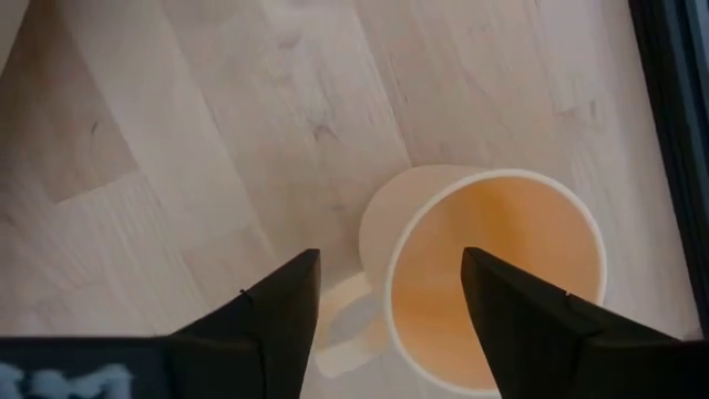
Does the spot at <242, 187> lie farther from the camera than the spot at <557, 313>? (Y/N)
Y
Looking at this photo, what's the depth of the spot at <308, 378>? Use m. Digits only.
0.219
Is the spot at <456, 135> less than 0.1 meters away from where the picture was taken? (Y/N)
N
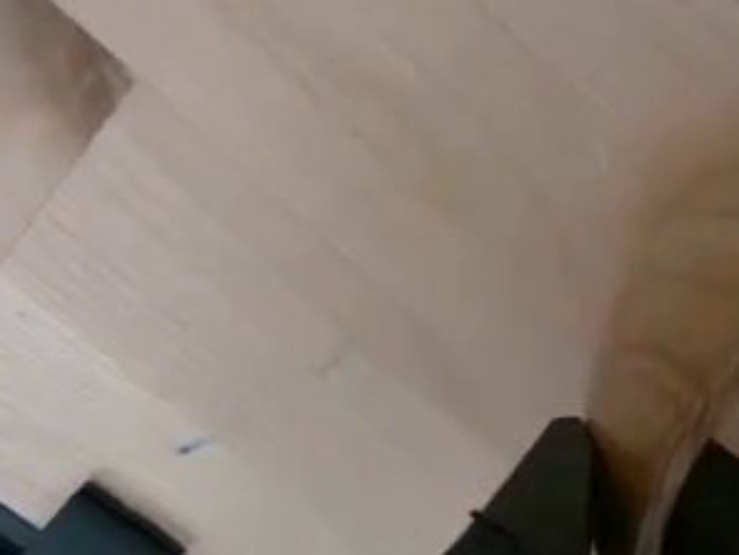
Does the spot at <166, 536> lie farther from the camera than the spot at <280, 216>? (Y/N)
Y
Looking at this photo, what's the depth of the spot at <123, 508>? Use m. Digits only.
0.175
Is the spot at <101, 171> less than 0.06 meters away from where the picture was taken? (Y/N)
N
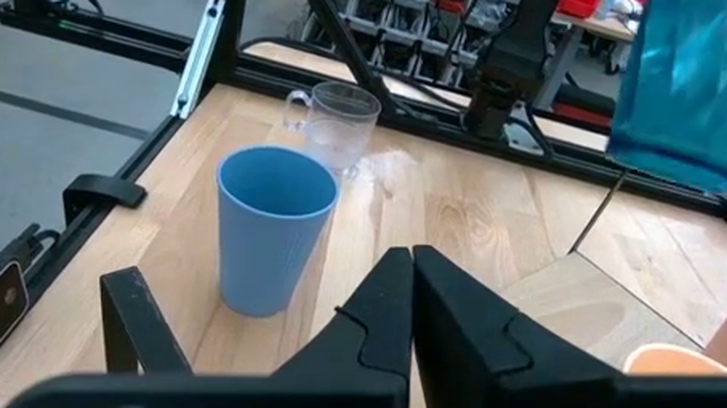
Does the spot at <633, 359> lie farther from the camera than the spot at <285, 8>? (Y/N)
N
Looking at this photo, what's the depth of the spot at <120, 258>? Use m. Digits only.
0.392
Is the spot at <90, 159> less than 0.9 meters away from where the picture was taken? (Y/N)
N
